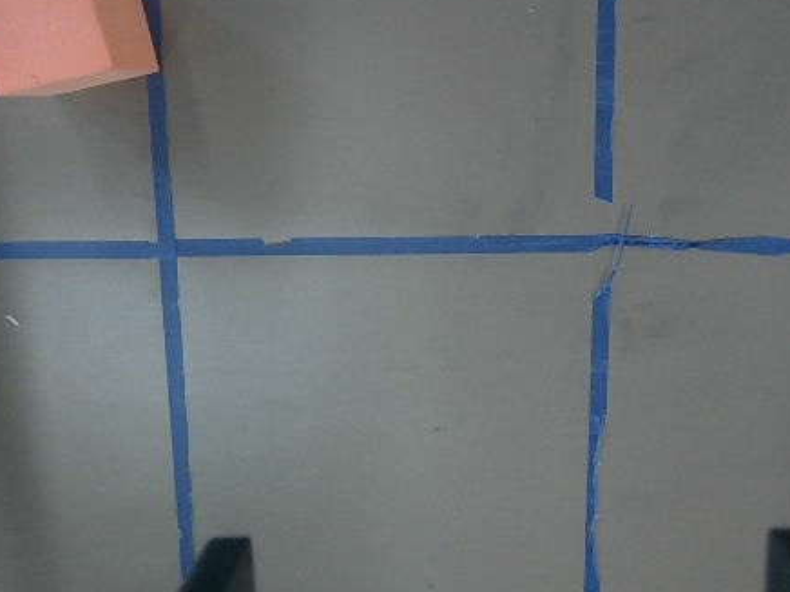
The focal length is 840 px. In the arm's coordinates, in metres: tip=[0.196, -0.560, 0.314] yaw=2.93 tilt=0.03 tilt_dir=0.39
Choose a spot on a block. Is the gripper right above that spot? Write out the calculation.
Block: pixel (58, 11)
Spot straight below the gripper: (481, 287)
Offset right in the image ≈ -0.194 m
Offset up in the image ≈ 0.146 m
Image right, in the arm's axes = (cos(yaw), sin(yaw)) = (cos(2.93), sin(2.93)) = (-0.978, 0.210)
Image up, in the arm's axes = (-sin(yaw), cos(yaw)) = (-0.210, -0.978)
Move = offset right · image right + offset up · image up = -0.194 · (-0.978, 0.210) + 0.146 · (-0.210, -0.978) = (0.159, -0.184) m
New position = tip + move = (0.196, -0.560) + (0.159, -0.184) = (0.355, -0.744) m
Distance to move = √(0.159² + (-0.184)²) = 0.243 m
Lined up (within 0.02 m)? 0.243 ≥ 0.02, so no
